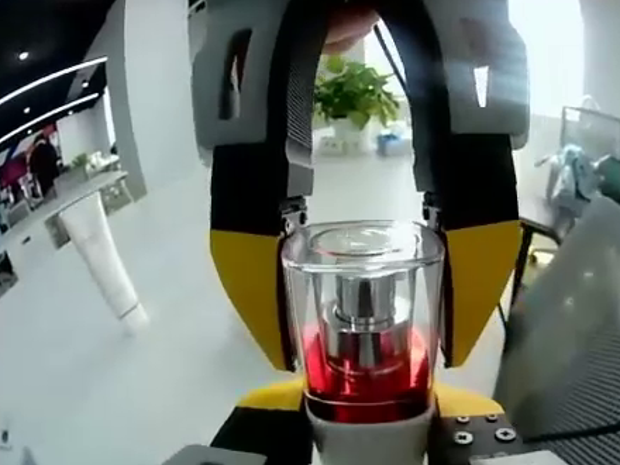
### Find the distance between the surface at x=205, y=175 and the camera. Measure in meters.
1.084

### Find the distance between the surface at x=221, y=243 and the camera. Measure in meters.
0.074

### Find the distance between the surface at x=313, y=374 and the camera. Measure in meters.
0.075

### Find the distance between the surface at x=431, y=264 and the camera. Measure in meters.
0.063

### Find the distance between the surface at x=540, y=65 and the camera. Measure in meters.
1.394

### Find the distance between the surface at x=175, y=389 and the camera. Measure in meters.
0.259

